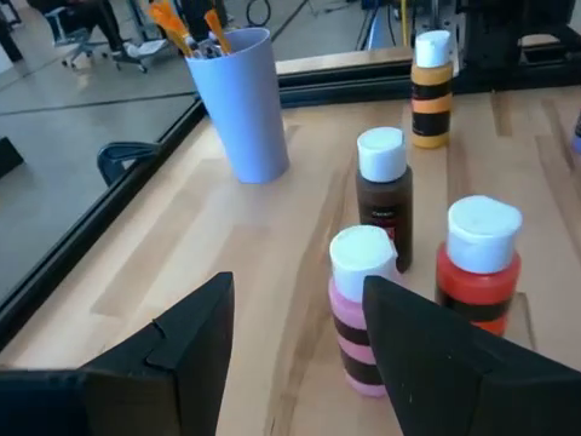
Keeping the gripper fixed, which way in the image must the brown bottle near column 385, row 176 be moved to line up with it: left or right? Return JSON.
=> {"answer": "left"}
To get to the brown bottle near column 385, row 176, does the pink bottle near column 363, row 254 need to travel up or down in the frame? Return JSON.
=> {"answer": "up"}
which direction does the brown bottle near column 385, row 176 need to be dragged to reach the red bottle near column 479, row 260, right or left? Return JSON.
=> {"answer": "right"}
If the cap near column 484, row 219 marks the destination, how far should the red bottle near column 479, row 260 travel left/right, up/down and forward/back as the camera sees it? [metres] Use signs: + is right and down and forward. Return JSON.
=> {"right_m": 0.001, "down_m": -0.017, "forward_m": -0.003}
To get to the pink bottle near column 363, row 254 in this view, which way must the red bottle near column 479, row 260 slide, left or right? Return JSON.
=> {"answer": "left"}
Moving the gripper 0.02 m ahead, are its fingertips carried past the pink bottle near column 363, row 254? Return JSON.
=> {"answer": false}
